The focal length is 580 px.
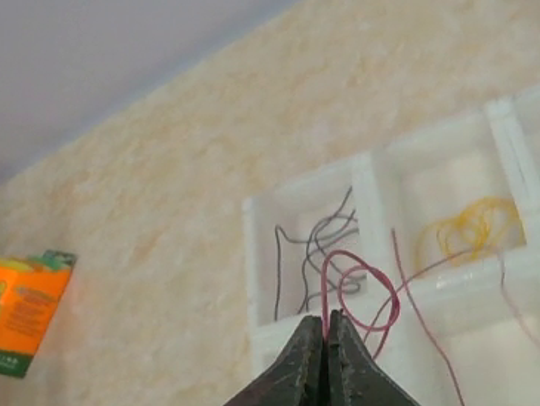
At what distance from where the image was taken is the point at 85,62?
819 millimetres

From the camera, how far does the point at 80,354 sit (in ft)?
2.24

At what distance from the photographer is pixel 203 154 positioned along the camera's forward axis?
73.1cm

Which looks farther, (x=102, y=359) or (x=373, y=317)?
(x=102, y=359)

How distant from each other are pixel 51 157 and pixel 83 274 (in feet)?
0.80

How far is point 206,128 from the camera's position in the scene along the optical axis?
753 millimetres

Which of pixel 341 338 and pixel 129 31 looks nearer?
pixel 341 338

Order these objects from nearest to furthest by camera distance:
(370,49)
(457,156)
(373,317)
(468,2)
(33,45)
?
1. (373,317)
2. (457,156)
3. (468,2)
4. (370,49)
5. (33,45)

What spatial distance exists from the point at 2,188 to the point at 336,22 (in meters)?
0.57

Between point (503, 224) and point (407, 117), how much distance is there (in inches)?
6.52

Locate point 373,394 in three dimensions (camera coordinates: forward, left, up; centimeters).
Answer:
(8.9, -1.7, -3.1)

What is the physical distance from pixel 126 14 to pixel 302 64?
0.24 m

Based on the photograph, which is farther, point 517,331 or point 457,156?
point 457,156

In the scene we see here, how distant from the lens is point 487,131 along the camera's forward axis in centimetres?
50.8

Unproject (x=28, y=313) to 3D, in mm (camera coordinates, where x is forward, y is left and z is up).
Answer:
(711, 282, -131)

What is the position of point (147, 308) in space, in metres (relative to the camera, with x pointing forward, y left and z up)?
(0.660, 0.135, -0.119)

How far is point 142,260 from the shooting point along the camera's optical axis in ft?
2.30

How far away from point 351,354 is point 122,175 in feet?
2.37

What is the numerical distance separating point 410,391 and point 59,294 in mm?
507

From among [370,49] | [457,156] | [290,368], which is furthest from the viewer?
[370,49]

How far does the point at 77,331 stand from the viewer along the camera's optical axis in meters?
0.70

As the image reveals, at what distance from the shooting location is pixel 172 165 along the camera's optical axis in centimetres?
75.4

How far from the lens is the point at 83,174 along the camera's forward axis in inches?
33.26
